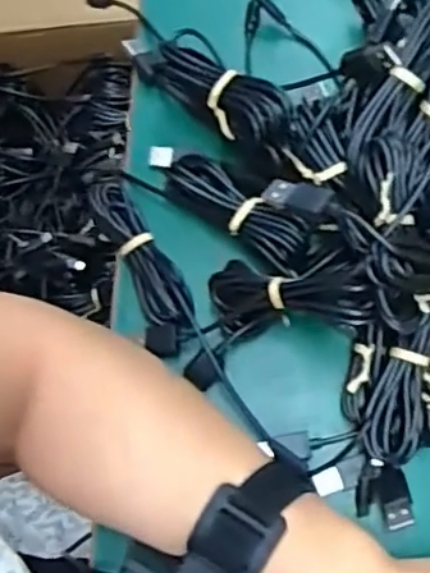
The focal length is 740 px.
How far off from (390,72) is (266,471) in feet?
0.631

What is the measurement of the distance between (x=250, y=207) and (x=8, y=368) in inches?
5.86

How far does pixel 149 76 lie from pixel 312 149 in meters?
0.125

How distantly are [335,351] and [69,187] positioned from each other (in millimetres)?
424

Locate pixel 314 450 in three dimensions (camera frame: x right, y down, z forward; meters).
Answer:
(0.053, 0.087, 0.384)

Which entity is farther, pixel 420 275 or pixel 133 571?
pixel 133 571

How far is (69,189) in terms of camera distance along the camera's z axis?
742mm

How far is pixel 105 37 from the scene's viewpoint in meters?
0.775

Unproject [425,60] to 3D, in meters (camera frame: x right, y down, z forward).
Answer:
(0.096, -0.103, 0.336)

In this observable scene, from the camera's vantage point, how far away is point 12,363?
0.323m

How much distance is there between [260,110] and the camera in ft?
1.265

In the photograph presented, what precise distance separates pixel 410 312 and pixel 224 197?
12.4 centimetres

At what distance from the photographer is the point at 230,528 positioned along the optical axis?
1.031 ft

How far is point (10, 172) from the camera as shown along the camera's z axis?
770mm

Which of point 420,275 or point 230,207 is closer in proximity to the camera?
point 420,275

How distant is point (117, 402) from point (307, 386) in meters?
0.112

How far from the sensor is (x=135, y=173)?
43.1 cm

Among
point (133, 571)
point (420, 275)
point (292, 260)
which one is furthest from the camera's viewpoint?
point (292, 260)

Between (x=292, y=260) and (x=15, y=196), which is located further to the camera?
(x=15, y=196)

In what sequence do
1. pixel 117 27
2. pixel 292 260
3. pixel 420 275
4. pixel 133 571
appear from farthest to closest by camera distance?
pixel 117 27
pixel 292 260
pixel 133 571
pixel 420 275

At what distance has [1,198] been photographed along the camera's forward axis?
758 mm

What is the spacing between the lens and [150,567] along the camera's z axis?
0.339 meters

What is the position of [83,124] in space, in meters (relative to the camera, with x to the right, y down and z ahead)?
(-0.133, -0.166, 0.785)
